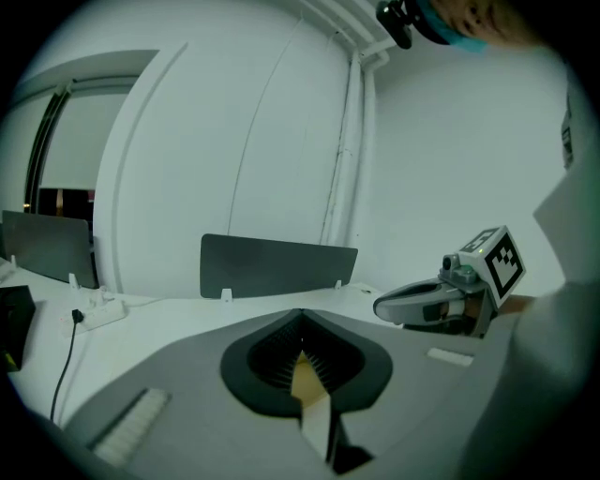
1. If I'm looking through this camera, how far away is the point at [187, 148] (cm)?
around 38.9 centimeters
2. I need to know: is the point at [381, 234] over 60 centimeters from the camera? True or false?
true
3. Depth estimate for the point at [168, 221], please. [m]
around 0.408 meters
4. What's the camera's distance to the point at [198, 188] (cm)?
around 44.8 centimeters
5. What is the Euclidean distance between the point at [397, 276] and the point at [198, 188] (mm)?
around 1138 millimeters
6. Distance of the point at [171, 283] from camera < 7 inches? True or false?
false
